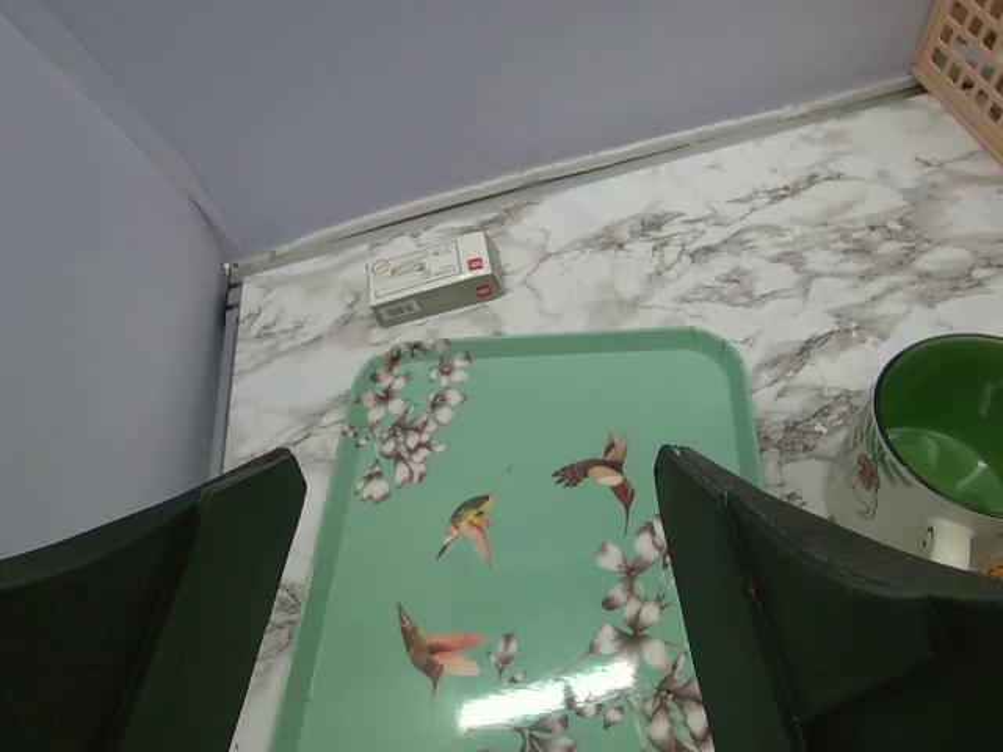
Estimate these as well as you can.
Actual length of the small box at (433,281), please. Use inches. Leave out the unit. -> 4.5
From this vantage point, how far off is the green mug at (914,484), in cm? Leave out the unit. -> 28.9
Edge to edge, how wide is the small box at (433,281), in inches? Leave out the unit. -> 2.4
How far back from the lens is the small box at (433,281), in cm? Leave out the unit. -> 52.6
